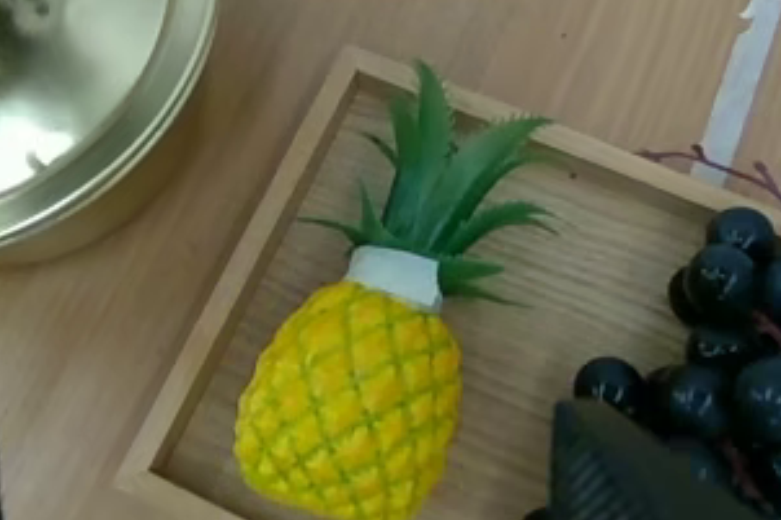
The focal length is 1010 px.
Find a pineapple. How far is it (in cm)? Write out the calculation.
Location: (347, 410)
Edge pixels: (308, 508), (469, 138)
Size in pixels = √((469 − 308)² + (508 − 138)²) = 404 px
Actual size ≈ 11.1 cm
Distance from the camera = focal length × actual size / size in pixels = 1010 × 11.1 / 404 = 27.8 cm
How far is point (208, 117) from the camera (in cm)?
36.3
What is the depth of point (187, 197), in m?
0.352
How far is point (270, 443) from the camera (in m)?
0.261
